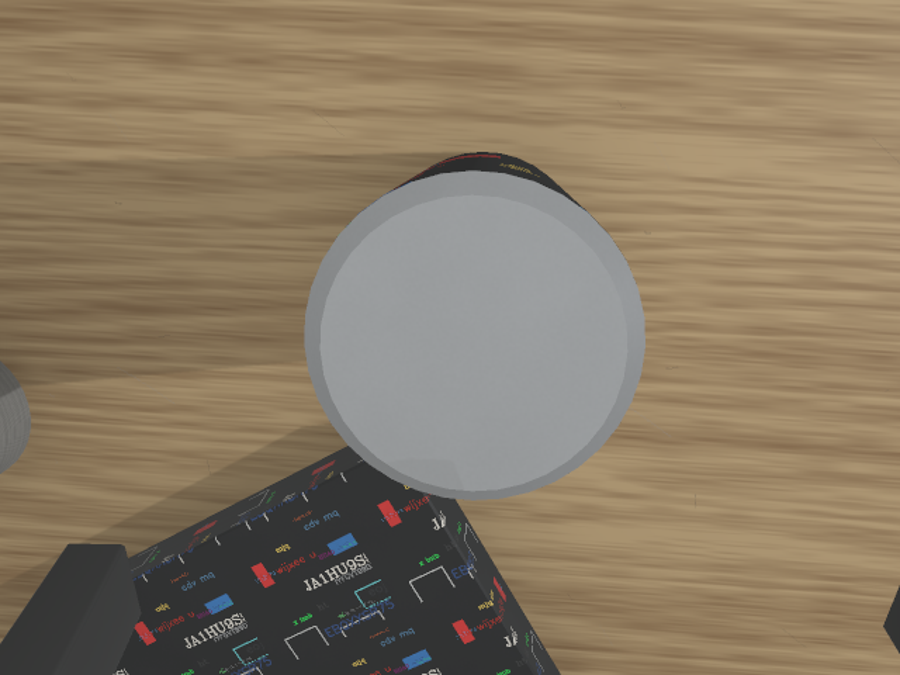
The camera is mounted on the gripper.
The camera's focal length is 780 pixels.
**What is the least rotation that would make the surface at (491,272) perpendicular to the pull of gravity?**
0°

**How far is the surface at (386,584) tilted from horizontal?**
0°

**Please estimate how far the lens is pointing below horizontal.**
75°

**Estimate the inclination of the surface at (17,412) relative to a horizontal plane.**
90°

